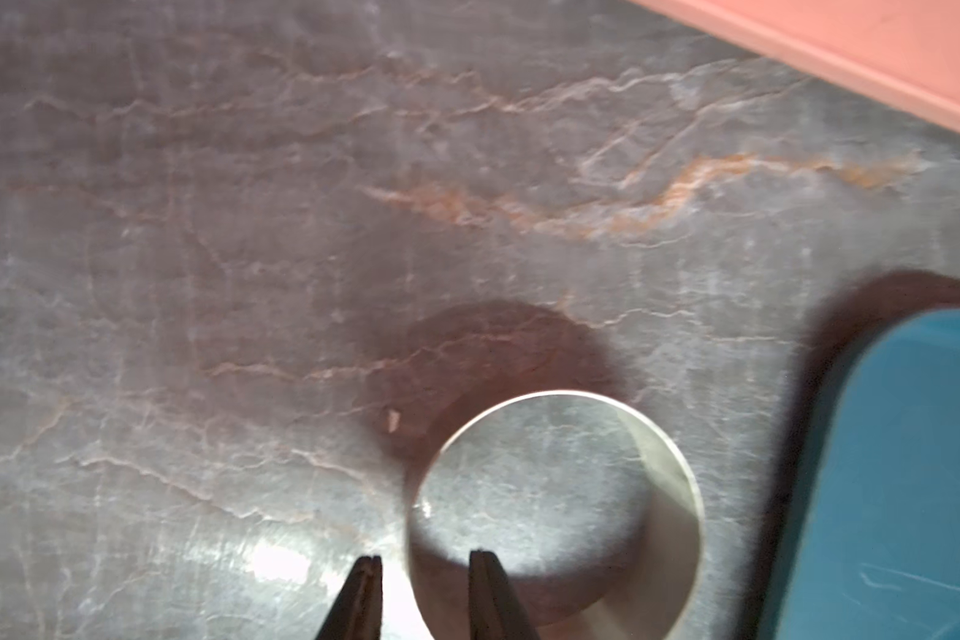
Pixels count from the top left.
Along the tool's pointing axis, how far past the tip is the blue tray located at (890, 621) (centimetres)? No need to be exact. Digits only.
2
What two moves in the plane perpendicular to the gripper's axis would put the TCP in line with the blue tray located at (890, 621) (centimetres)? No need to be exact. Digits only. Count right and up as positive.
16, -5
